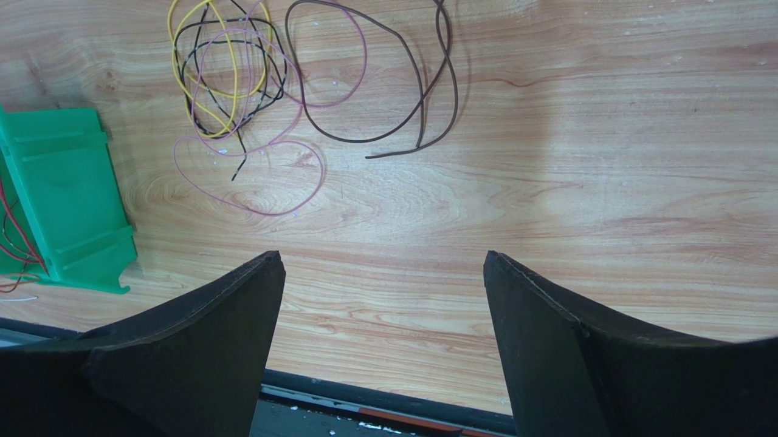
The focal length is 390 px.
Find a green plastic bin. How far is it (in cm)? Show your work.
Location: (58, 176)
Edges: (41, 111), (89, 288)
Span in the image = √((89 − 41)² + (288 − 111)²) = 183 px
True span ≈ 14.9 cm
Depth = focal length × true span ÷ span in the image = 390 × 14.9 ÷ 183 = 31.8 cm
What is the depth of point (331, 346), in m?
0.343
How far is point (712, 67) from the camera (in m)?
0.202
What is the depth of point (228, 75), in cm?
29.5
